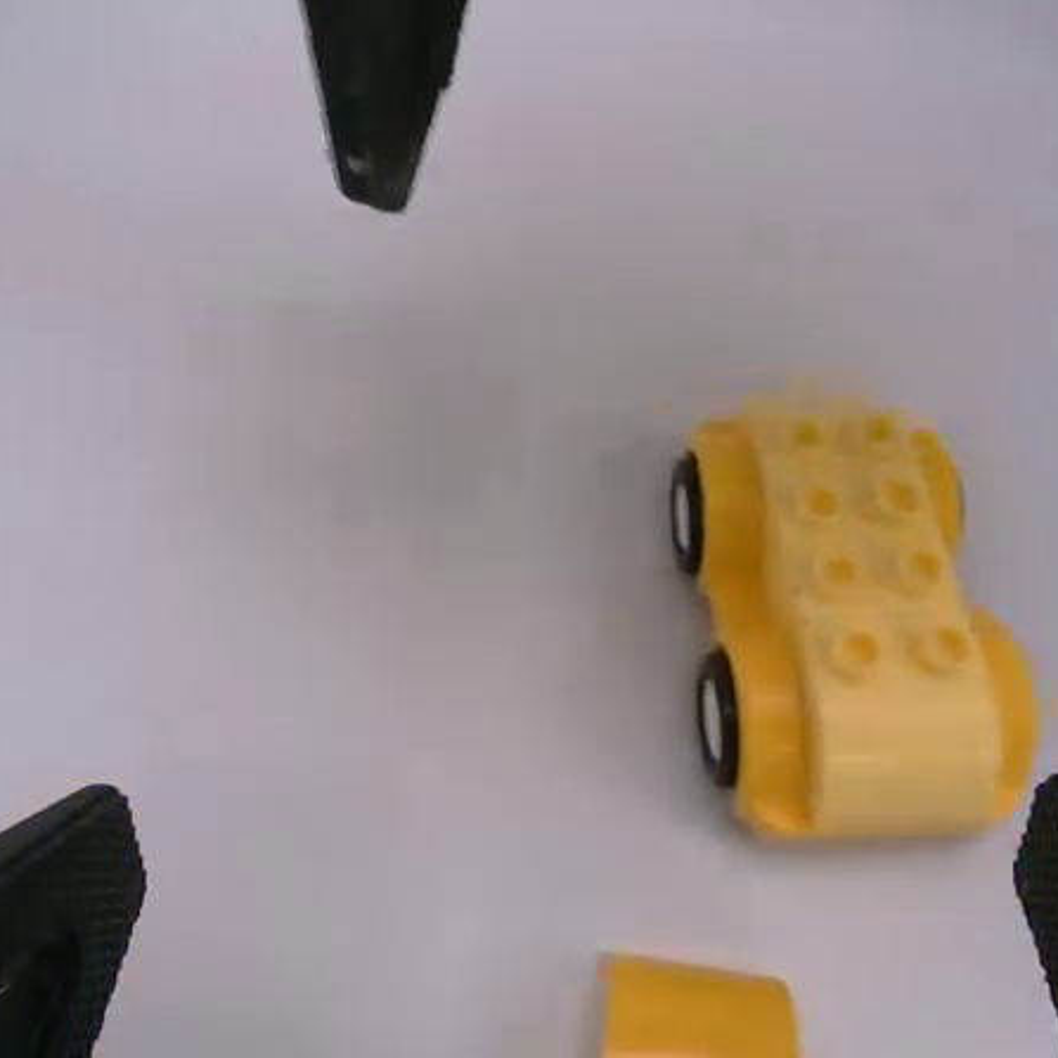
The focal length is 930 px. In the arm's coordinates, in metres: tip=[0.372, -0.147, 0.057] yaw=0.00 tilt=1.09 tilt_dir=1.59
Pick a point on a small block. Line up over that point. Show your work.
Small block: at (697, 1014)
Where the gripper would land: (602, 972)
Gap right in the image ≈ 0.015 m
Gap up in the image ≈ -0.007 m
Image right, in the arm's axes = (cos(yaw), sin(yaw)) = (cos(0.00), sin(0.00)) = (1.000, 0.000)
Image up, in the arm's axes = (-sin(yaw), cos(yaw)) = (0.000, 1.000)
Move = gap right × image right + gap up × image up = 0.015 × (1.000, 0.000) + (-0.007) × (0.000, 1.000) = (0.015, -0.007) m
New position = tip + move = (0.372, -0.147) + (0.015, -0.007) = (0.387, -0.154) m
Length of the move = √(0.015² + (-0.007)²) = 0.017 m
Lined up already (within 0.02 m)? 0.017 < 0.02, so yes
